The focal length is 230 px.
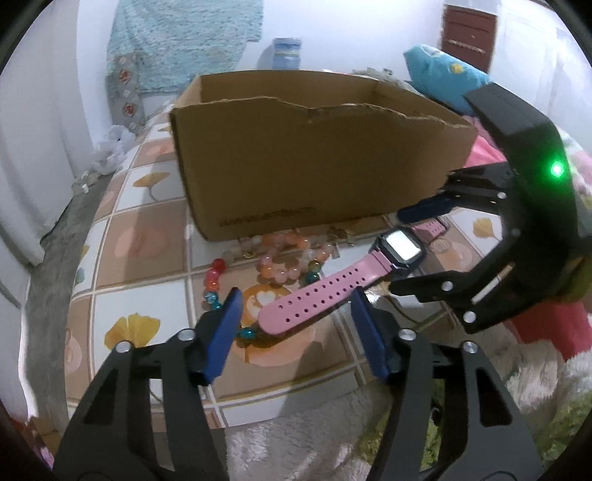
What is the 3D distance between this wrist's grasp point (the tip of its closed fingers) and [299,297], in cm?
1.2

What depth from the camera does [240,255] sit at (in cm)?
17.3

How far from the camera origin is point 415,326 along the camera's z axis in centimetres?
14.8

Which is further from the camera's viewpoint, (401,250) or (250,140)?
(401,250)

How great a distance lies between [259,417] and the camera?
0.10 m

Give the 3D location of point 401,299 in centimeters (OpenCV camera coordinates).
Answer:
(8.2, 5.1, 16.2)

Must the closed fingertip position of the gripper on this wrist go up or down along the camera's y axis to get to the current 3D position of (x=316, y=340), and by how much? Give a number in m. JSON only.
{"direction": "down", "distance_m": 0.034}

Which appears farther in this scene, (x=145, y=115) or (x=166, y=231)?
(x=145, y=115)

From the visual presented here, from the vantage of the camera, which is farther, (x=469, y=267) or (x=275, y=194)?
(x=469, y=267)

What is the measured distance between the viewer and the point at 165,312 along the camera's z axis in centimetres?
13.5

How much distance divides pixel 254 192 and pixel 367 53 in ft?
8.05

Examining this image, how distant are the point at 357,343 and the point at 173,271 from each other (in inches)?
5.75

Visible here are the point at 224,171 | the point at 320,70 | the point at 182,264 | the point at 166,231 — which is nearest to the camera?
the point at 224,171

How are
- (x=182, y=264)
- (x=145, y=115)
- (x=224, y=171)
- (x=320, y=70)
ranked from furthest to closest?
(x=320, y=70) > (x=145, y=115) > (x=182, y=264) > (x=224, y=171)

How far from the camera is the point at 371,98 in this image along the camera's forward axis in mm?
332

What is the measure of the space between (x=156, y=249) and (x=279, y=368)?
139mm

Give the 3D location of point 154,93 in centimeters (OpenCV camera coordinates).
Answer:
(-119.8, -119.5, 134.3)

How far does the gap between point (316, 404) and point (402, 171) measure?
0.20 m

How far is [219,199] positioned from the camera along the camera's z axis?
5.94 inches

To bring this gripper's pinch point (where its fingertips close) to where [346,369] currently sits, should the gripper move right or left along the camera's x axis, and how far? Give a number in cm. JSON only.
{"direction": "right", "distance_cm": 3.2}

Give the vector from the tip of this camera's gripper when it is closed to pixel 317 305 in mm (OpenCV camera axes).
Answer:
(13, 10, 11)

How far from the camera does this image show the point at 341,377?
123 millimetres

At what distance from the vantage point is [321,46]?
4.972 feet

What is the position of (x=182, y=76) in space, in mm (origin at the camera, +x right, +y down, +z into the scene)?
(-957, -1319, 1358)

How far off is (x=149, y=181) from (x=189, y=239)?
127 mm

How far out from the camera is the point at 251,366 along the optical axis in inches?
4.78

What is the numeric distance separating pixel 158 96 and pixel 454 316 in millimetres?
2184
